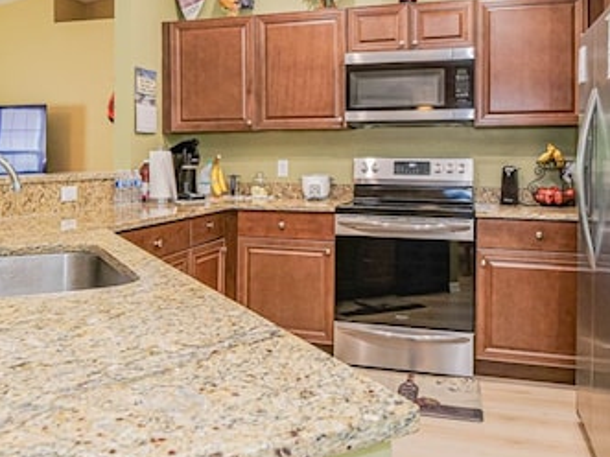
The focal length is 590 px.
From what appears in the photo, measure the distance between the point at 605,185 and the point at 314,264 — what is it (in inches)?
66.3

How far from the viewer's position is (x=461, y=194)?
3.55 metres

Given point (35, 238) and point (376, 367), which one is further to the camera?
point (376, 367)

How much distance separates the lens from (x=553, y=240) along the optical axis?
117 inches

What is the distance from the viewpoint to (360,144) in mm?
3830

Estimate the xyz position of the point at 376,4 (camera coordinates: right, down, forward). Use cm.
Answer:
(45, -140, 356)

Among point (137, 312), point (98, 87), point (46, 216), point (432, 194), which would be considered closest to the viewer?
point (137, 312)

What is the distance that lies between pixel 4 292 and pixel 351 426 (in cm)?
152

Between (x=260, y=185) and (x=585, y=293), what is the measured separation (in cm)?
220

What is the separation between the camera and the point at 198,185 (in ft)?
13.1

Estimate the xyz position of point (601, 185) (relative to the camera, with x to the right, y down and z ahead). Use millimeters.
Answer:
(1033, -159, 2092)

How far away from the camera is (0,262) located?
1.86 meters

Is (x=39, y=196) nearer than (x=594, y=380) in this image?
No

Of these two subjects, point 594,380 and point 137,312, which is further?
point 594,380

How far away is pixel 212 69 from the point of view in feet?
12.1

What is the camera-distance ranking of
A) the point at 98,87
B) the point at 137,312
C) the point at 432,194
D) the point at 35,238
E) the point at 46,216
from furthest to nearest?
the point at 98,87 → the point at 432,194 → the point at 46,216 → the point at 35,238 → the point at 137,312

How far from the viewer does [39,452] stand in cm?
62

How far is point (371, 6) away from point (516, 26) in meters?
0.85

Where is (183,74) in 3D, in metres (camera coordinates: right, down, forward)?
(-0.79, -1.00, 3.72)

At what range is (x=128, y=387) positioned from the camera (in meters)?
0.77

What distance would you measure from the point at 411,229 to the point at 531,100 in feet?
3.24

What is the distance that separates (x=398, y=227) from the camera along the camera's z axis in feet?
10.3

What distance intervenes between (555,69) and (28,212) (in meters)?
2.80
